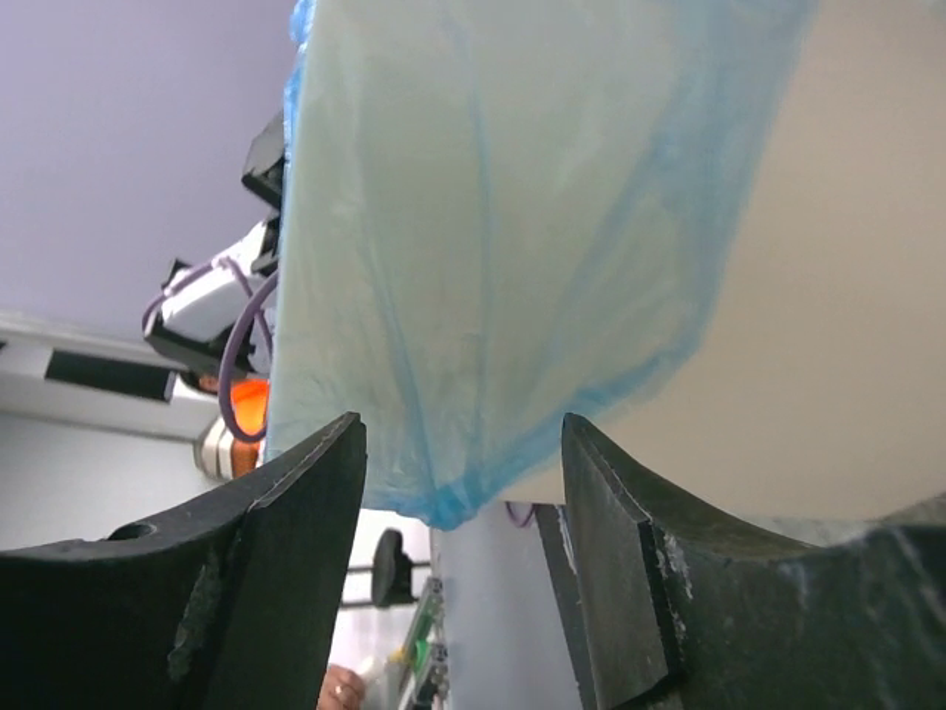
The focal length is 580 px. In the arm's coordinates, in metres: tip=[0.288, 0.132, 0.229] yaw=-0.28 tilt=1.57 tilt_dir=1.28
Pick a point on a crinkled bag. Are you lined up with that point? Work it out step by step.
Crinkled bag: at (461, 154)
Spot straight below the gripper: (463, 424)
Offset right in the picture ≈ 0.063 m
Offset up in the picture ≈ 0.017 m
Picture right, in the arm's axes = (cos(yaw), sin(yaw)) = (cos(-0.28), sin(-0.28)) = (0.961, -0.276)
Picture up, in the arm's axes = (-sin(yaw), cos(yaw)) = (0.276, 0.961)
Move = offset right · picture right + offset up · picture up = 0.063 · (0.961, -0.276) + 0.017 · (0.276, 0.961) = (0.065, -0.001) m
Target = tip + move = (0.288, 0.132) + (0.065, -0.001) = (0.353, 0.131) m
Length of the move = √(0.065² + (-0.001)²) = 0.065 m
Lined up (within 0.02 m)? 0.065 ≥ 0.02, so no
